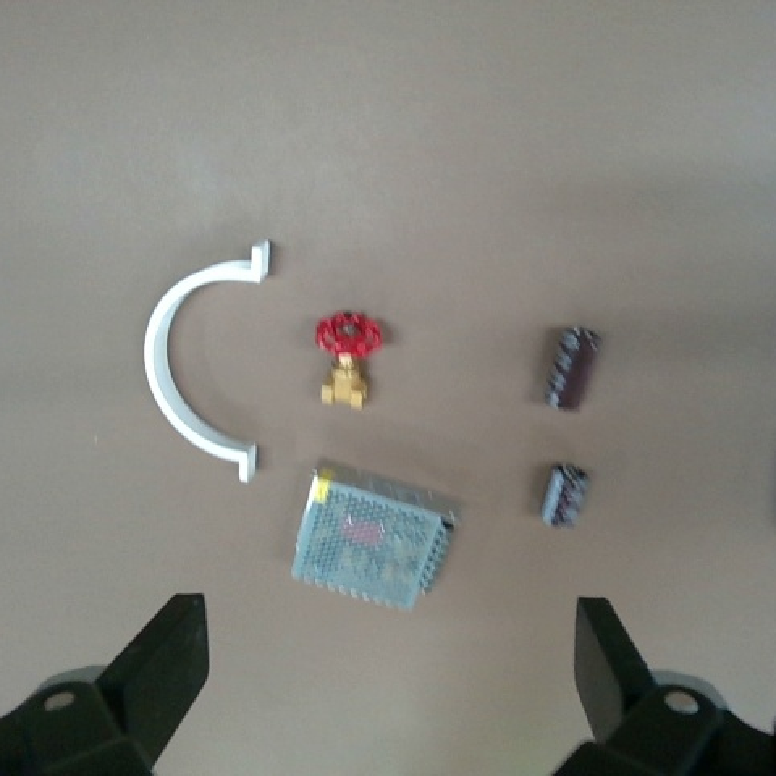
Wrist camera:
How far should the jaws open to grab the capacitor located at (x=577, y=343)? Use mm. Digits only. 30
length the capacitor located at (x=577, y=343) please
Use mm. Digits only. 65
